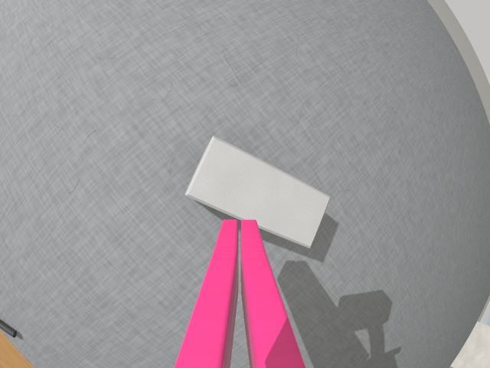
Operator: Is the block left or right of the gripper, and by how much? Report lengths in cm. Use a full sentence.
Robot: The sideways correction needed to align the end effector with the block is 0.8 cm to the right.
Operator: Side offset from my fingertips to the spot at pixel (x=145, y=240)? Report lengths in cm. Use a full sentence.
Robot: To be in line with the spot at pixel (x=145, y=240), the fingertips should slide 5.6 cm to the left.
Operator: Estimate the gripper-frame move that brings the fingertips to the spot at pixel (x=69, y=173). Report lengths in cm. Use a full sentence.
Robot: The fingertips will meet the spot at pixel (x=69, y=173) after a gripper-frame move of 10.5 cm to the left, 1.4 cm up and 3.8 cm forward.
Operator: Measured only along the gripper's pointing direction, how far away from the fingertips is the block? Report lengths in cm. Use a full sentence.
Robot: Along where the gripper points, the separation between its tips and the block is 2.7 cm.
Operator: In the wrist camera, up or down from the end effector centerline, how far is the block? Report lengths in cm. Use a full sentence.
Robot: In the gripper's frame, the block's up/down displacement from the approach line is 0.7 cm up.
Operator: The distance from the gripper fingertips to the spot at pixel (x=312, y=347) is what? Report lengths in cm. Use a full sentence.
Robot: The spot at pixel (x=312, y=347) is located 14.7 cm from the end effector's fingertips.
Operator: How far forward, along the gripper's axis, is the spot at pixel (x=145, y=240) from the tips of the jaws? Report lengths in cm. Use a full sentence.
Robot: The approach depth from the fingertips to the spot at pixel (x=145, y=240) is about 3.2 cm.
